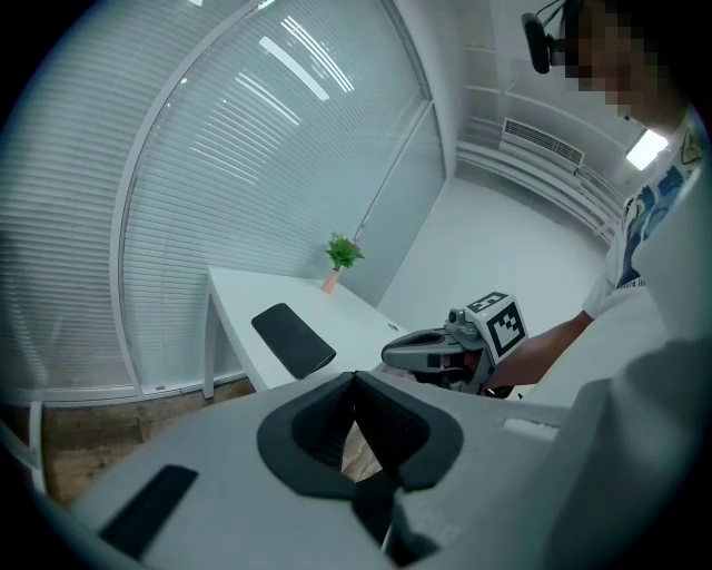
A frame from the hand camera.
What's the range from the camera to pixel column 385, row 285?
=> Depth: 208.1 centimetres.
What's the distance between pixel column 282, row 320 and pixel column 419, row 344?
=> Straight line: 35.5 centimetres.
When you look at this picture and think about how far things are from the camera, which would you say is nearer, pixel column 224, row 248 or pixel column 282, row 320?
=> It's pixel column 282, row 320.
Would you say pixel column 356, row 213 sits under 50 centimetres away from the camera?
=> No.
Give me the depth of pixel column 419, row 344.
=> It's 21.8 centimetres away.
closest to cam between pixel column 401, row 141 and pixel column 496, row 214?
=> Pixel column 401, row 141, it seems.
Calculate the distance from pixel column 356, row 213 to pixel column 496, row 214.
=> My estimate is 206.6 centimetres.
